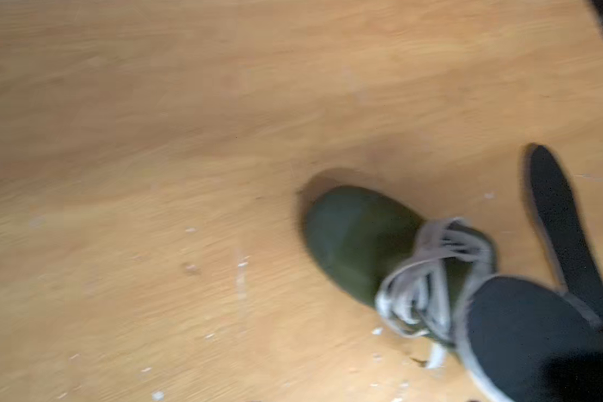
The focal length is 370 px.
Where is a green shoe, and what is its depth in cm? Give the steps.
Position in the image: (413, 266)
Opposite edges: (360, 301), (435, 220)
Span in pixels = sqrt((435 - 360)^2 + (301 - 220)^2) = 110 px
Physical span ≈ 9.3 cm
Depth = focal length * physical span / span in pixels = 370 * 9.3 / 110 = 31.3 cm
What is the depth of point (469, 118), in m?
0.47
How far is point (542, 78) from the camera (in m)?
0.54
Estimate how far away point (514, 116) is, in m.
0.50
